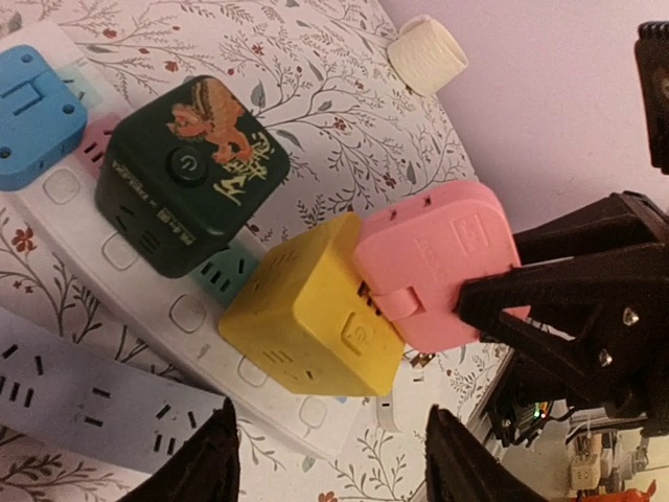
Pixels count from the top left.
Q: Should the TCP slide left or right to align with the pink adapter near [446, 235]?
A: Right.
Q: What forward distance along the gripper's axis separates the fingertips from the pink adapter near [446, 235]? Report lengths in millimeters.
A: 36mm.
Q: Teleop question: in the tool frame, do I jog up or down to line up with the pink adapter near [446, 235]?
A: Up.
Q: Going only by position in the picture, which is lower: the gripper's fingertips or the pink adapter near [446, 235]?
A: The gripper's fingertips.
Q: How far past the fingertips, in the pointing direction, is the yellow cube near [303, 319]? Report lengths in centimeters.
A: 3.2cm.
